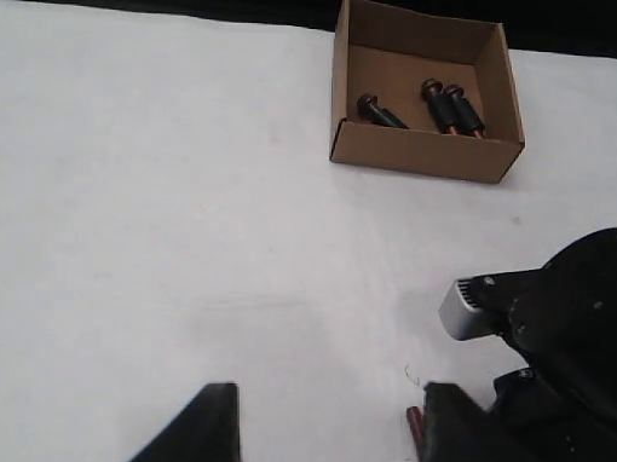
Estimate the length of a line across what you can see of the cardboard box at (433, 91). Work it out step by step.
Physical span ≈ 15.7 cm
Edges: (333, 78), (516, 103)
Span in pixels = √((516 − 333)² + (103 − 78)²) = 185 px
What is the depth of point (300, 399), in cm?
39.6
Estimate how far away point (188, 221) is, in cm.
45.2
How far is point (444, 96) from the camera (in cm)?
54.6
